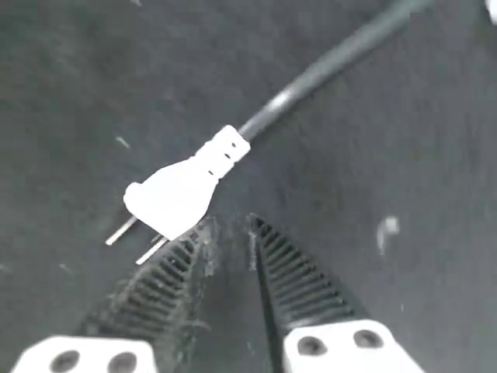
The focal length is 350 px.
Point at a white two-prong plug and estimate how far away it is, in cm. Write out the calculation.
Location: (172, 201)
Endpoints: (108, 244), (248, 142)
Apparent span = sqrt((248 - 108)**2 + (244 - 142)**2) = 173 px
Physical span ~ 5.7 cm
Depth = focal length * physical span / apparent span = 350 * 5.7 / 173 = 11.5 cm
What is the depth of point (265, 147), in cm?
12.5
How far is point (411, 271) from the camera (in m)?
0.17
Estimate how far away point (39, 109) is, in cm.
9.7
